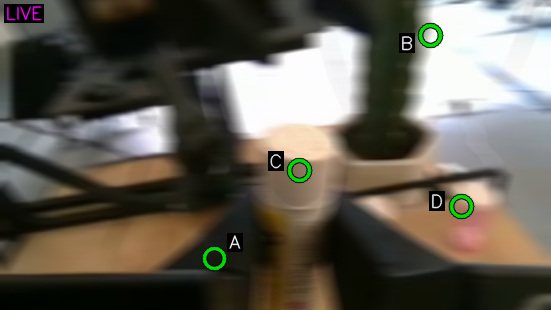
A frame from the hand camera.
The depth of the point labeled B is 308.7 centimeters.
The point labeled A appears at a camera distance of 6.3 centimeters.
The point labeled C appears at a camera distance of 8.0 centimeters.
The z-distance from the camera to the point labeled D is 29.3 centimeters.
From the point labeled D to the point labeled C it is 26.1 centimeters.
